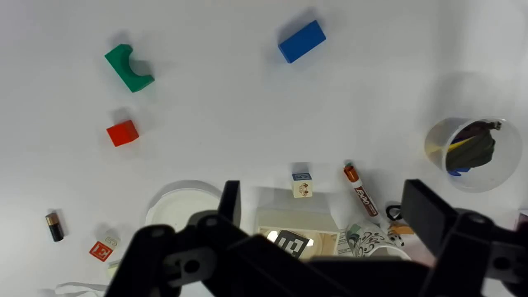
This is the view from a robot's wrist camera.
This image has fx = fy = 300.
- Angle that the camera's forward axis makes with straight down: 16 deg
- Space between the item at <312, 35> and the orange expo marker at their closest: 19.1 centimeters
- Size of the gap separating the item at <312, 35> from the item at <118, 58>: 19.2 centimeters
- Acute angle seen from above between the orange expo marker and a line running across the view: 59 deg
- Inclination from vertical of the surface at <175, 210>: 84 deg
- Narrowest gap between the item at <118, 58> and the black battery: 26.3 centimeters
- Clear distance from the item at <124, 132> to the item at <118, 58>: 5.1 centimeters
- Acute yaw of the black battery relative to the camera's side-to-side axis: 79 deg
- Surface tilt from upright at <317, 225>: 0 deg
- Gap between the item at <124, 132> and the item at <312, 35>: 25.2 centimeters
